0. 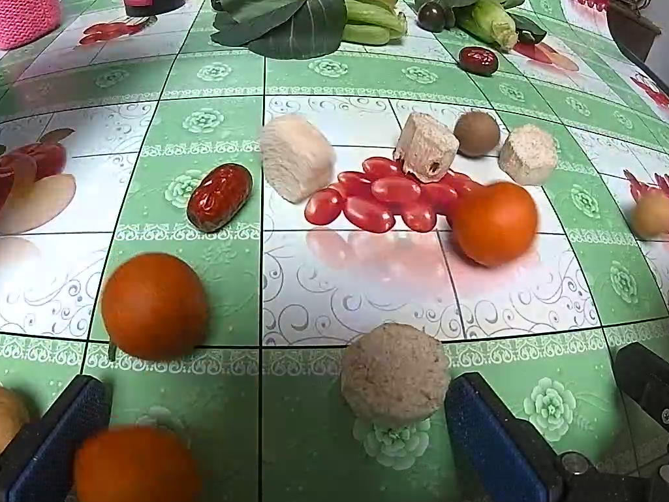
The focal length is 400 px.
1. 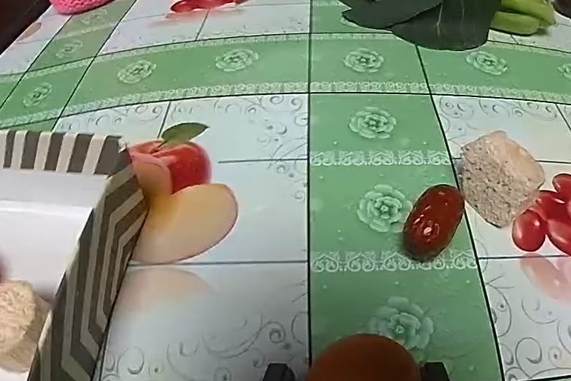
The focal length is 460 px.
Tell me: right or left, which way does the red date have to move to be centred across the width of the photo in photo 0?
right
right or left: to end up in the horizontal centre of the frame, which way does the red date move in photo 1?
left
